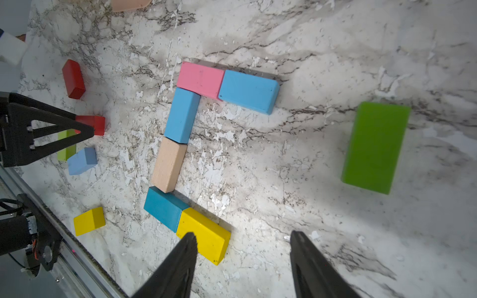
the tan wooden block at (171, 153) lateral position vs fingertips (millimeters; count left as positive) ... 83
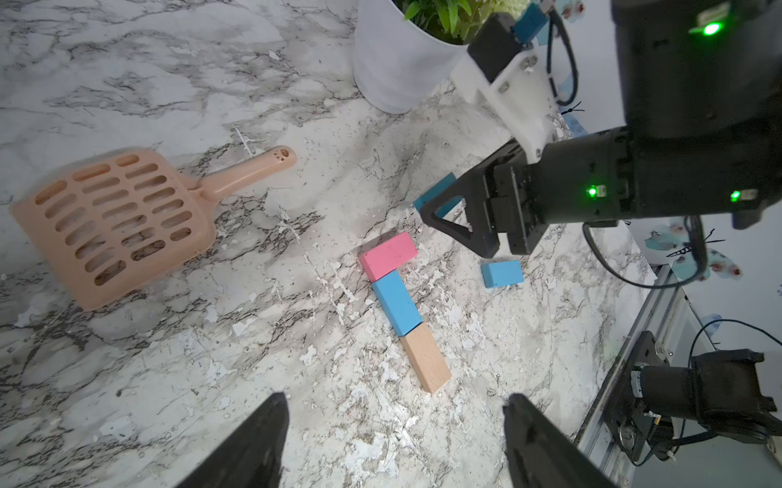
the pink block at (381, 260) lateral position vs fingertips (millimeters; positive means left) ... 13
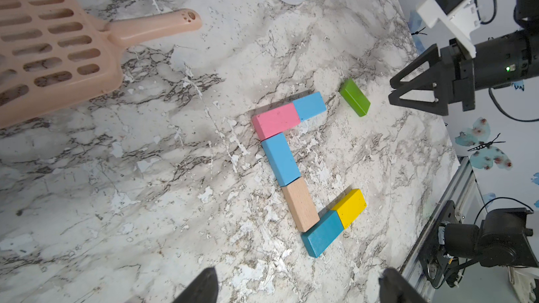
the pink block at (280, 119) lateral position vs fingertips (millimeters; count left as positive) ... 22
